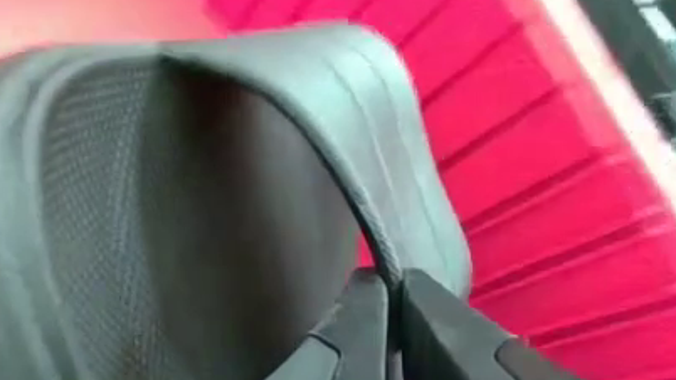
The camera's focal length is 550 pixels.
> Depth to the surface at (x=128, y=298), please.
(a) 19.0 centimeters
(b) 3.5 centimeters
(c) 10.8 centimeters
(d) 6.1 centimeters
c
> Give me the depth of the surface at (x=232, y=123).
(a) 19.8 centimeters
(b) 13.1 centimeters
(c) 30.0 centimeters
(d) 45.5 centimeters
b
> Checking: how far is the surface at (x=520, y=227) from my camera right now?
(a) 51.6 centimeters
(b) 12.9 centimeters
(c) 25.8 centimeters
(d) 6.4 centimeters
c
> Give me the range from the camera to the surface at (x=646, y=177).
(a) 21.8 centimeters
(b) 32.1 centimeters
a
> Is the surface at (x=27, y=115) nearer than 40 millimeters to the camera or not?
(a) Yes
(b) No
b
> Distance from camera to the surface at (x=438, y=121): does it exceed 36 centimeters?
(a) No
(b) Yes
a
